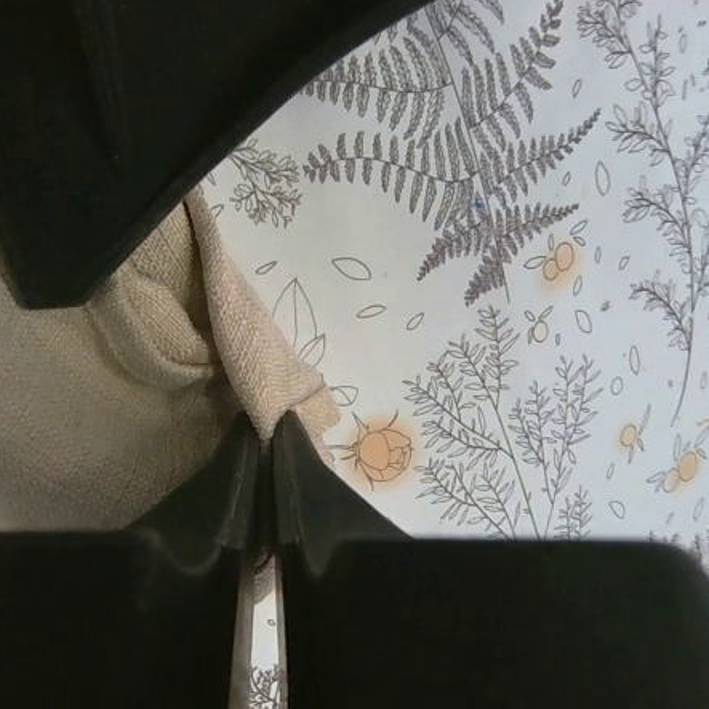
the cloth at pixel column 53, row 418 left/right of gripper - Left.
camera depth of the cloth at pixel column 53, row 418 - 13.0 cm.
